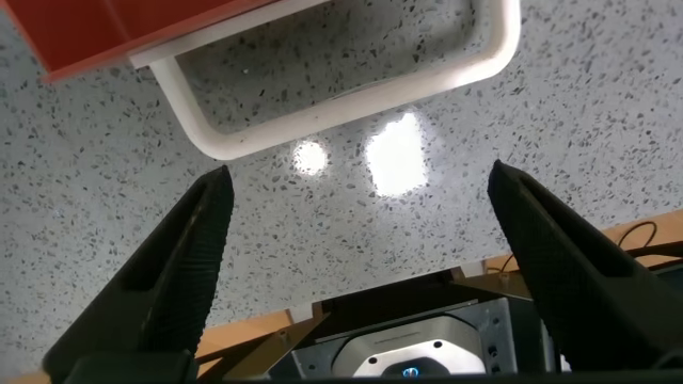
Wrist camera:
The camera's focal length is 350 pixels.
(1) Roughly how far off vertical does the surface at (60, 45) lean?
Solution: Around 2°.
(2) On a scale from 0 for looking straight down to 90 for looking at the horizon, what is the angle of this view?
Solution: Around 25°.
